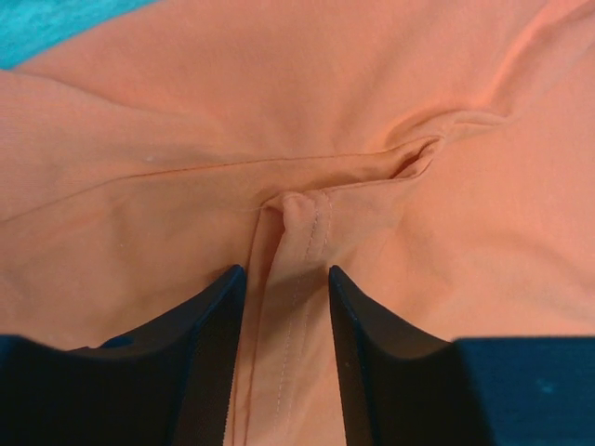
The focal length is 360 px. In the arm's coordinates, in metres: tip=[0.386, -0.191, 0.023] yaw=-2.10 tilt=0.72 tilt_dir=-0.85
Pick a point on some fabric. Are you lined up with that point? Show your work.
Fabric: at (402, 143)
Spot straight below the gripper: (286, 267)
Gap right in the picture ≈ 0.052 m
Gap up in the picture ≈ 0.049 m
Picture right, in the arm's axes = (cos(yaw), sin(yaw)) = (cos(-2.10), sin(-2.10)) = (-0.505, -0.863)
Picture up, in the arm's axes = (-sin(yaw), cos(yaw)) = (0.863, -0.505)
Move = gap right × picture right + gap up × picture up = 0.052 × (-0.505, -0.863) + 0.049 × (0.863, -0.505) = (0.016, -0.070) m
New position = tip + move = (0.386, -0.191) + (0.016, -0.070) = (0.402, -0.261) m
Distance to move = √(0.016² + (-0.070)²) = 0.072 m
Lined up (within 0.02 m)? 0.072 ≥ 0.02, so no
